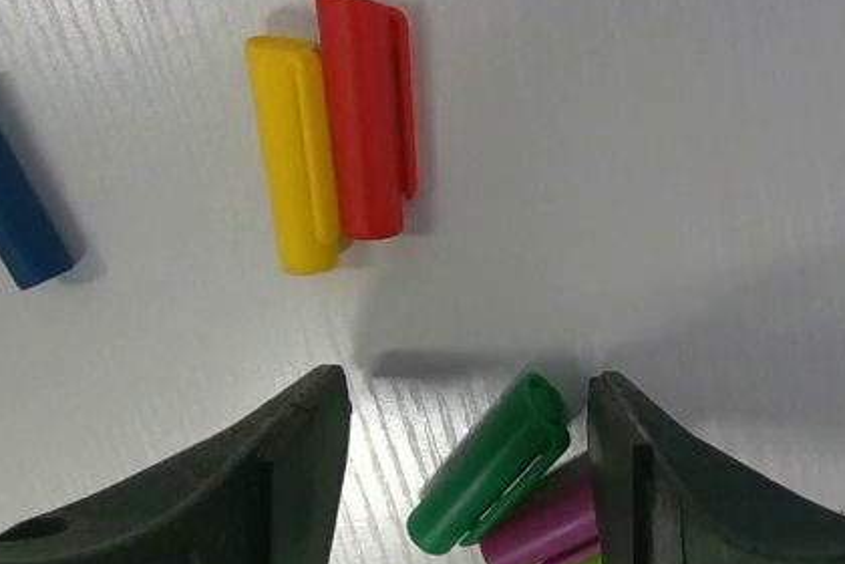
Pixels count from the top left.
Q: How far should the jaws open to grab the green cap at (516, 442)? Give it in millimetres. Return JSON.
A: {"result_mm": 15}
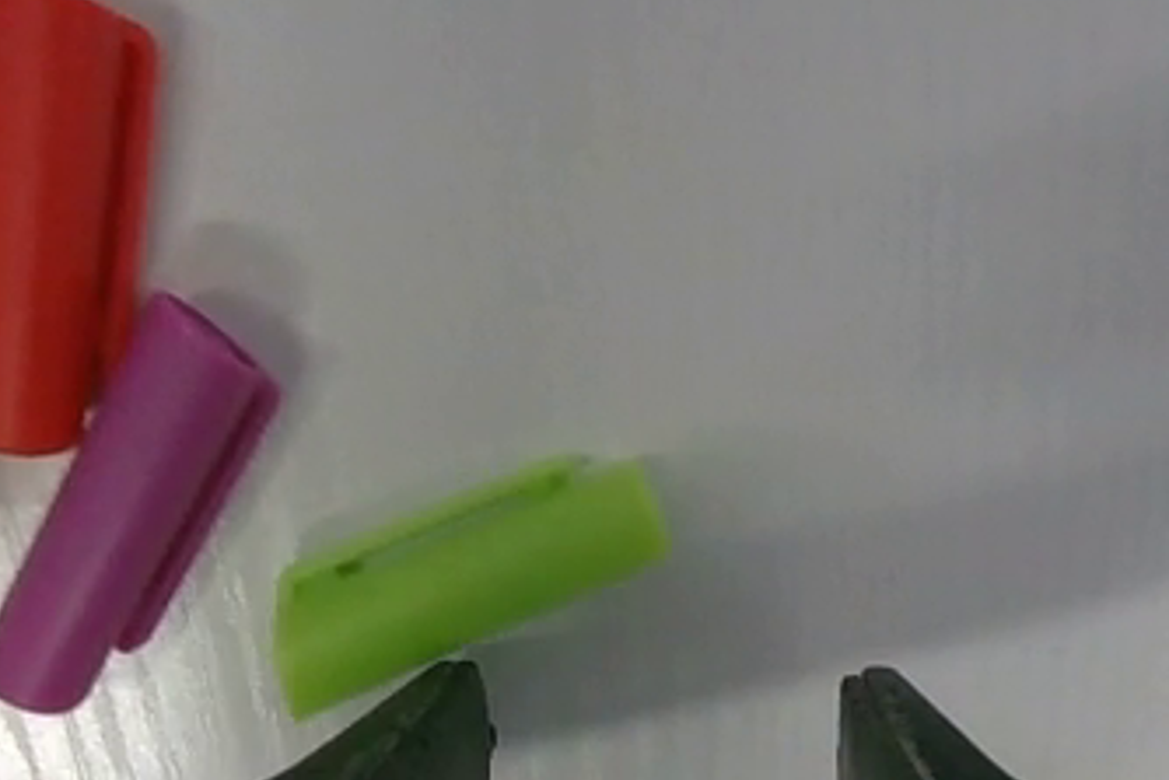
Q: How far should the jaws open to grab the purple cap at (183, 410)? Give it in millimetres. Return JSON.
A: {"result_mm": 14}
